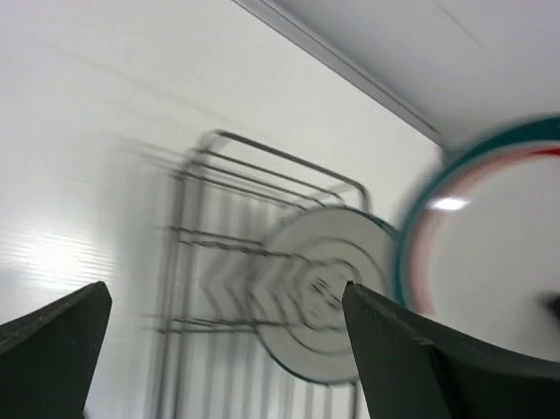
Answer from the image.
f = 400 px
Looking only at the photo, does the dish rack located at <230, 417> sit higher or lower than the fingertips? lower
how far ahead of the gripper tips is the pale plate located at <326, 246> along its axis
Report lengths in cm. about 21.0 centimeters
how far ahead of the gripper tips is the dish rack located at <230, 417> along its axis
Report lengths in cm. about 6.3 centimeters
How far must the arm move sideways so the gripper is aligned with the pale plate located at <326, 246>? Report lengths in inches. 4.2 inches right
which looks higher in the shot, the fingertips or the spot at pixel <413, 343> the fingertips
